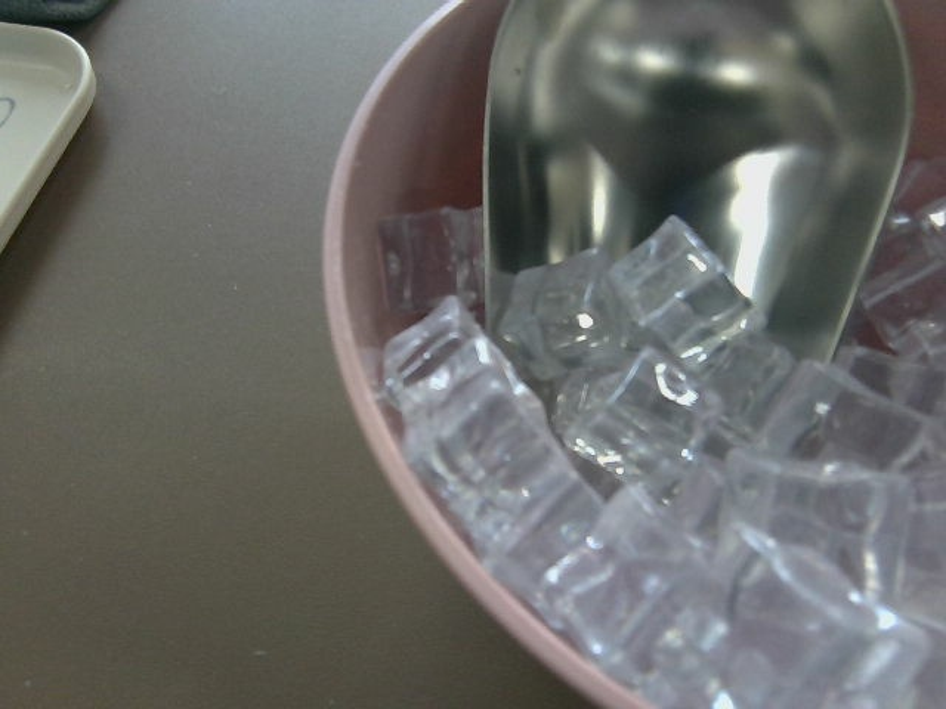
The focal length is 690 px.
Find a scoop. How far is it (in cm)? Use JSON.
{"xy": [750, 118], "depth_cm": 16.9}
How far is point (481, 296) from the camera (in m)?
0.17
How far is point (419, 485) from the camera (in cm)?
11.9
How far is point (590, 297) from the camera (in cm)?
16.9
